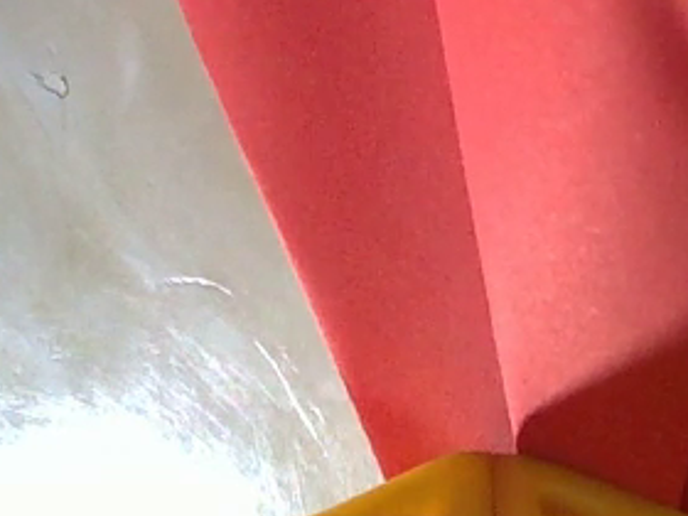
What's the depth to the surface at x=296, y=433? In cm, please.
=> Roughly 11.6 cm
What depth would a depth sensor at the camera report for the surface at x=672, y=74? In cm, please.
=> Roughly 6.7 cm
Tell me how far into the scene the surface at x=524, y=500 sits, measured from the camera. In cm, please.
=> Roughly 8.1 cm
